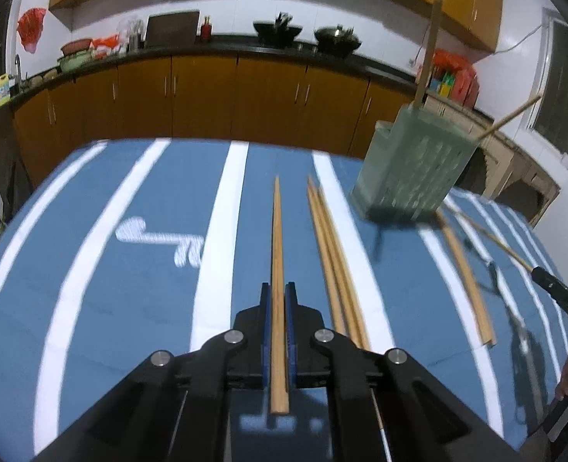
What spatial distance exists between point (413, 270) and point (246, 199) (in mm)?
210

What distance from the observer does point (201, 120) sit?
128.2cm

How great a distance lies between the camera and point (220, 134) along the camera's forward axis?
136.3 centimetres

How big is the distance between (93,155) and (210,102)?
111.0 centimetres

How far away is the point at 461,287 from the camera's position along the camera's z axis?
230 millimetres

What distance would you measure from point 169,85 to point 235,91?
40.3cm

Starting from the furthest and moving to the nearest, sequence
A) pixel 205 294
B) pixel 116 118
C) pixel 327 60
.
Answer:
pixel 116 118 > pixel 327 60 > pixel 205 294

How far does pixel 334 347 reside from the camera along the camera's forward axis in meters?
0.073

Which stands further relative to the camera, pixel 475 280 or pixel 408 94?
pixel 408 94

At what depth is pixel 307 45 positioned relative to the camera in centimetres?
137.3

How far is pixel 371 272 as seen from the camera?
226 mm

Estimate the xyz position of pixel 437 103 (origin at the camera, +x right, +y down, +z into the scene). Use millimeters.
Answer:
(928, -764, 1049)

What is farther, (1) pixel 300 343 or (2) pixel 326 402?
(2) pixel 326 402

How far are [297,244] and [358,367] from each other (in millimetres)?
176

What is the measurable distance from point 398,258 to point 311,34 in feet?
6.149

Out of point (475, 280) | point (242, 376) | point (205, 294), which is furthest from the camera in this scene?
point (475, 280)

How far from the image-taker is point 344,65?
3.559 ft

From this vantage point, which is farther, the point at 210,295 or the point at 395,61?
the point at 395,61

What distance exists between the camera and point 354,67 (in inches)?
42.93

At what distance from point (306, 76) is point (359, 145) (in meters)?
0.588

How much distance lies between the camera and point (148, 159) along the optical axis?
0.992ft

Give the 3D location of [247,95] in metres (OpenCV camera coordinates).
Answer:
(-0.208, -0.778, 1.197)

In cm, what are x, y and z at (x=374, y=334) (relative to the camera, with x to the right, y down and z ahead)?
(7.7, 8.7, 17.7)
